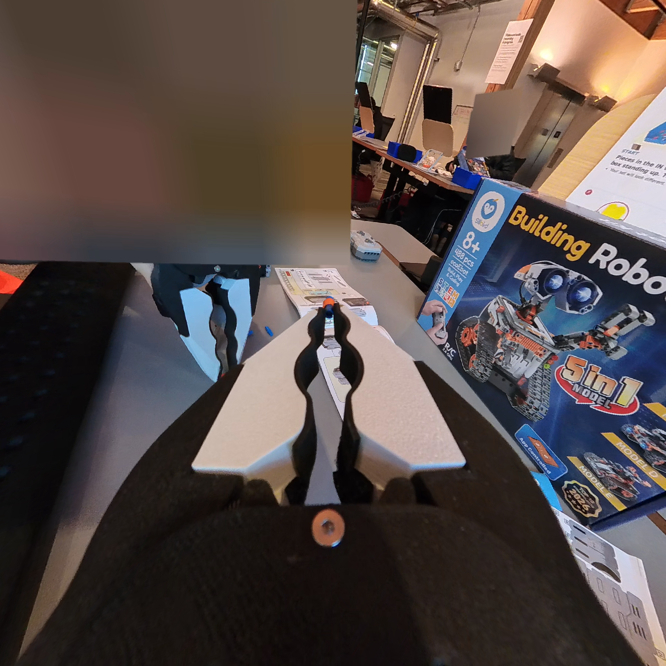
[INFO] range to point x=98, y=350: 0.28m
[INFO] depth to point x=393, y=304: 0.51m
[INFO] less depth (point x=79, y=579 vs point x=612, y=119): Point x=79, y=579
[INFO] sensor-to-point x=160, y=429 distance: 0.25m
[INFO] point x=79, y=579–point x=612, y=119 distance: 0.57m
[INFO] point x=439, y=89 camera depth: 2.00m
[INFO] point x=658, y=444 camera depth: 0.21m
[INFO] point x=160, y=429 distance from point x=658, y=444: 0.40m
